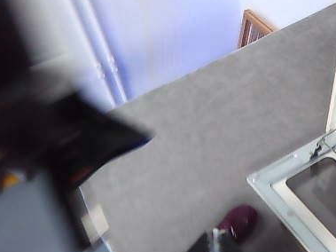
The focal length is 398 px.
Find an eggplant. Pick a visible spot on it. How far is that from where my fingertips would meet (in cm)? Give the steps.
Where the fingertips would meet: at (216, 241), depth ≈ 13.4 cm
Eggplant: at (237, 220), depth ≈ 54.4 cm
Forward = object depth - fingertip depth = 54.4 - 13.4 = 41.0 cm
Right of the fingertips ≈ 2.8 cm
Down from the fingertips ≈ 5.0 cm
Total distance = sqrt(forward^2 + right^2 + down^2) = sqrt(41.0^2 + 2.8^2 + 5.0^2) = 41.4 cm
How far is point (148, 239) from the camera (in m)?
0.585
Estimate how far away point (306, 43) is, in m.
0.801
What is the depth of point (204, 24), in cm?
149.9
